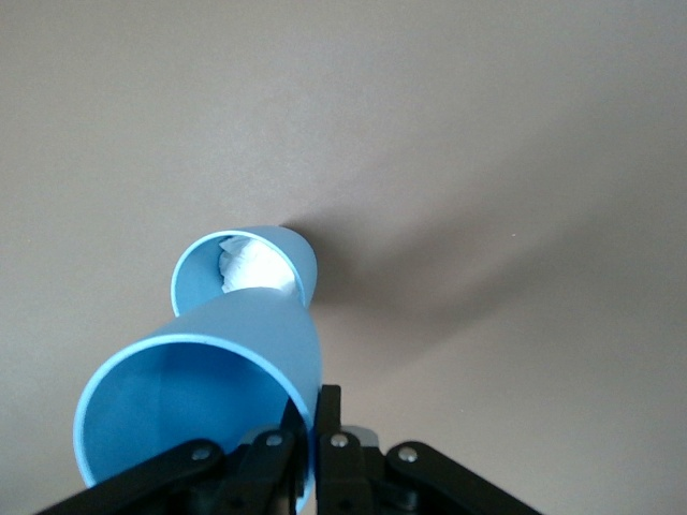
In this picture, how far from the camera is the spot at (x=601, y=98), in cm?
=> 28.9 centimeters or so.
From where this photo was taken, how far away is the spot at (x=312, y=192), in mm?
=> Looks like 326 millimeters.
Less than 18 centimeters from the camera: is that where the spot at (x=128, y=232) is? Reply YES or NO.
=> NO
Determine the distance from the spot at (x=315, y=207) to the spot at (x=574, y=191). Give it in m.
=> About 0.194 meters, straight-line.
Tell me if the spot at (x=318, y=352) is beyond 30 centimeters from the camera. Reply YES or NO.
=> NO
